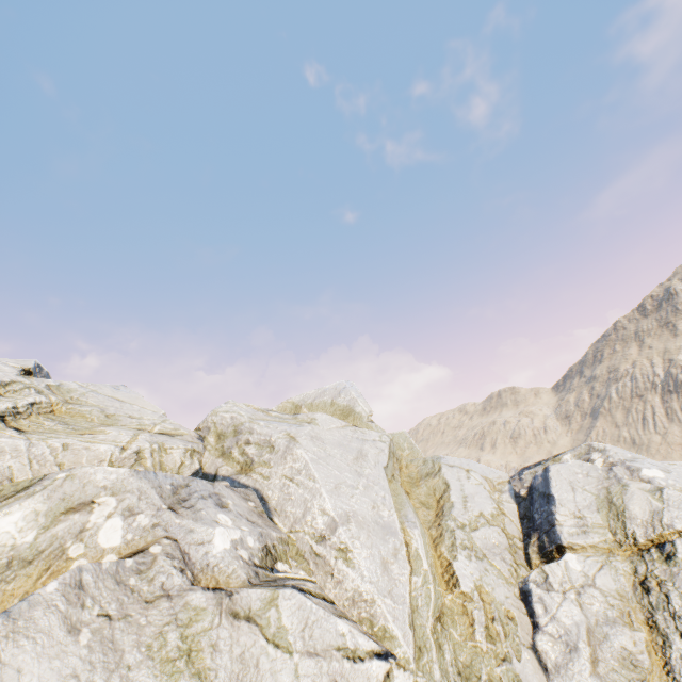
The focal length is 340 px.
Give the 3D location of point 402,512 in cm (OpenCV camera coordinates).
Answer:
(187, 523, 1042)

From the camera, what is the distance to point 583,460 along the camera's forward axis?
40.1 feet

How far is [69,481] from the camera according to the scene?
7723 mm

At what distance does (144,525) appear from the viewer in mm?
7387

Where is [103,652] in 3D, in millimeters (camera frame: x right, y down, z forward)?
(-3811, 5009, 5480)

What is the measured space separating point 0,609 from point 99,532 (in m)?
1.63

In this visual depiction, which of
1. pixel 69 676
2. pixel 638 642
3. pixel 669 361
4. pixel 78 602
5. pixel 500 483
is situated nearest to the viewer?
pixel 69 676

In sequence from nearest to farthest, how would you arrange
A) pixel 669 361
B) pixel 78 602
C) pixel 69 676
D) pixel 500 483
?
1. pixel 69 676
2. pixel 78 602
3. pixel 500 483
4. pixel 669 361

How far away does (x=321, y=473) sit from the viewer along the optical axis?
9.96m

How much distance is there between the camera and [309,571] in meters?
7.98

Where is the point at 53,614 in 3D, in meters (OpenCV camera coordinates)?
(-4.66, 4.43, 5.53)

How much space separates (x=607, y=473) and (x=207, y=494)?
12212 mm

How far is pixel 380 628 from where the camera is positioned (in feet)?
22.5

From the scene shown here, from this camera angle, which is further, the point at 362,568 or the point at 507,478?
the point at 507,478

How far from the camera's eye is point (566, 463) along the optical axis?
11.8m

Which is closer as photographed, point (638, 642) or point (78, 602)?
point (78, 602)

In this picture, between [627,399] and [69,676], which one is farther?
[627,399]

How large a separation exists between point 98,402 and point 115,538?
26.5 feet

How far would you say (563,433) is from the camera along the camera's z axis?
75.6 meters

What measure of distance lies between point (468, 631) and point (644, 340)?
94.8 m

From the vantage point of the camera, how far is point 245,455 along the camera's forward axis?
1121cm

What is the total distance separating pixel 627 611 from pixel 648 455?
2405 inches

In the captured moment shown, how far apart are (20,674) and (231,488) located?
16.6ft
